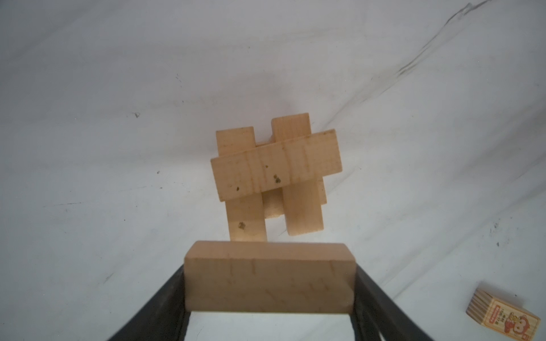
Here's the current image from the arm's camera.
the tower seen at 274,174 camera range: 111 mm.
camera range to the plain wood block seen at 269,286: 83 mm.
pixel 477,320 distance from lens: 195 mm.
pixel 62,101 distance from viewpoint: 172 mm.
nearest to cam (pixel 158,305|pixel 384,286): Pixel 158,305.
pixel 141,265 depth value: 185 mm.
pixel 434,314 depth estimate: 204 mm.
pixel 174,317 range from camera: 77 mm.
